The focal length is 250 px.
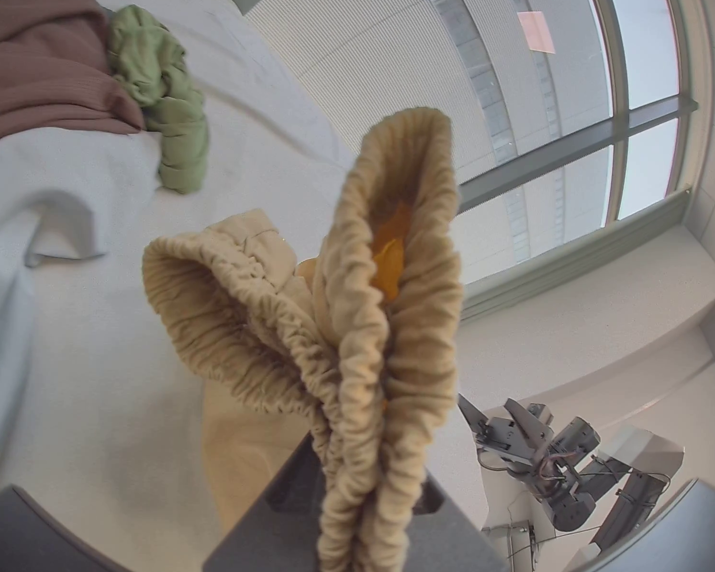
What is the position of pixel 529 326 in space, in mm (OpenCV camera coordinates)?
(1402, 319, 1770)

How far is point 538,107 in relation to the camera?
0.996m

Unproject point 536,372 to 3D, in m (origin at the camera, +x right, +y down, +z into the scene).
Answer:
(1.370, 0.649, 1.586)

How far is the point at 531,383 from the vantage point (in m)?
1.573

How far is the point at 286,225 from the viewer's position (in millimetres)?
340

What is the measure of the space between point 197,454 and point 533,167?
1.687 m

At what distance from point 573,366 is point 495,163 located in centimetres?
155.7

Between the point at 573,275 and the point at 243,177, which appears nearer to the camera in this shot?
the point at 243,177

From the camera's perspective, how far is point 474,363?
73.32 inches

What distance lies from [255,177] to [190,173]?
5.03 inches

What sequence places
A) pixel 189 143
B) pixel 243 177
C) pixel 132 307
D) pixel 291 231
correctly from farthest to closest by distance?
pixel 291 231 > pixel 243 177 > pixel 189 143 > pixel 132 307

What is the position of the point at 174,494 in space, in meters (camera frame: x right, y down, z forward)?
(-0.114, 0.132, 0.101)

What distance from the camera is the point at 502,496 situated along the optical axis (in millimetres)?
1621

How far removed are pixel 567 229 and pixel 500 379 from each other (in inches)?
49.38

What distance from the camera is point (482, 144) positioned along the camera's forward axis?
1.181 metres

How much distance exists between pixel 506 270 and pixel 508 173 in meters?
0.764

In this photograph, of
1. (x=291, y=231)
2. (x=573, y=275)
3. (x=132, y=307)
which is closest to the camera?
(x=132, y=307)

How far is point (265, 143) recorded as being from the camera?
0.368 m

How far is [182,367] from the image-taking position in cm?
15.1

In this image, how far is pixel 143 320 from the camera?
0.138 m

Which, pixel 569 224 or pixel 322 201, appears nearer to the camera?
pixel 322 201

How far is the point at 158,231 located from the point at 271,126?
13.68 inches

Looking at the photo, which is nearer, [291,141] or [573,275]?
[291,141]
